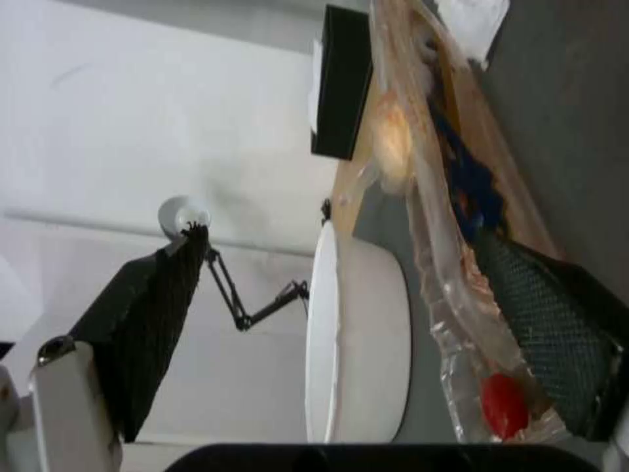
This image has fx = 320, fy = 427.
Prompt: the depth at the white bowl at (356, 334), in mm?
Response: roughly 332 mm

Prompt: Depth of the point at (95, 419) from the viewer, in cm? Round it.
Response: roughly 6 cm

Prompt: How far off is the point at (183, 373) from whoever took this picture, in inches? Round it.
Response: roughly 45 in

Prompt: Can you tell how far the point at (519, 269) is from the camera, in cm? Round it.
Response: roughly 9 cm

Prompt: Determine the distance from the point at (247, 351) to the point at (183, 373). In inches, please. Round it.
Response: roughly 9 in

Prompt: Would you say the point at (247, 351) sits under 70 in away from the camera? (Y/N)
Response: Y

